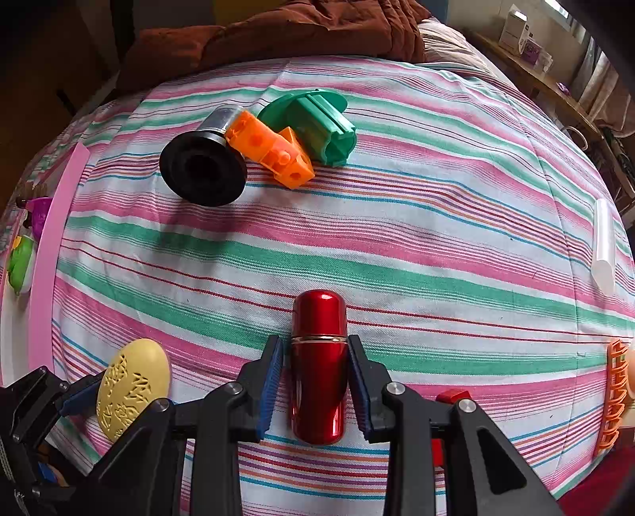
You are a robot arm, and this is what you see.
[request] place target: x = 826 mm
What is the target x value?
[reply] The target x value is 826 mm.
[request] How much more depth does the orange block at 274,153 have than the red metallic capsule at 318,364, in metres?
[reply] About 0.021 meters
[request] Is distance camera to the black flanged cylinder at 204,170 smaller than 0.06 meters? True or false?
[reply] False
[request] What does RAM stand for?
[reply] Random access memory
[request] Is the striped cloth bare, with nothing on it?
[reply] No, several objects are lying on it.
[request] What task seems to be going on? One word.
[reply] Grasping
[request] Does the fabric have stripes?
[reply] Yes, it's striped.
